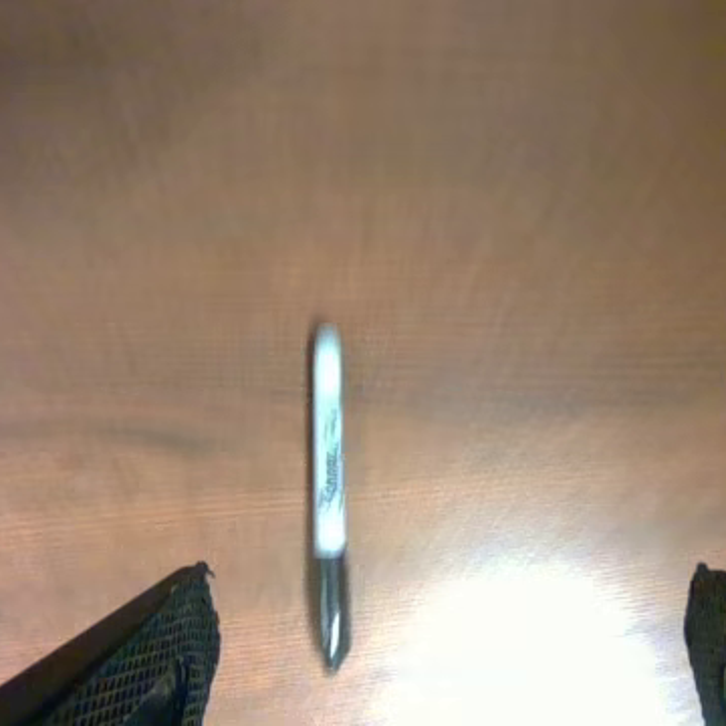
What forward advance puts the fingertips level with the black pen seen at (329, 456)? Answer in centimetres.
~14.7 cm.

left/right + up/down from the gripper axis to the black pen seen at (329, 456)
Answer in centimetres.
Left by 5.1 cm and down by 7.1 cm.

